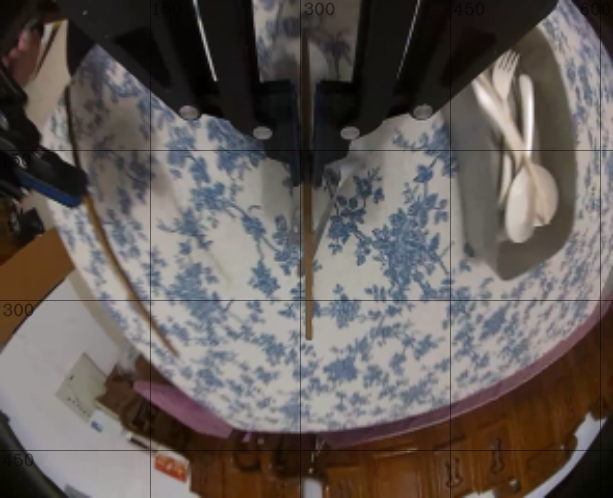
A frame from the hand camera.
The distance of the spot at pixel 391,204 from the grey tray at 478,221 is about 7.6 centimeters.
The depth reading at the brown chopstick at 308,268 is 16.1 centimeters.
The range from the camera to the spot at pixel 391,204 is 18.1 centimeters.
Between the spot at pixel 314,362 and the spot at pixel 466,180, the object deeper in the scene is the spot at pixel 314,362.
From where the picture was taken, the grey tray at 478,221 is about 15.1 centimeters away.
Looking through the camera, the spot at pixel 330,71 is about 13.9 centimeters away.
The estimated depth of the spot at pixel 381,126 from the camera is 15.5 centimeters.
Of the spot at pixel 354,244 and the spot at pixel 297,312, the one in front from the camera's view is the spot at pixel 354,244.
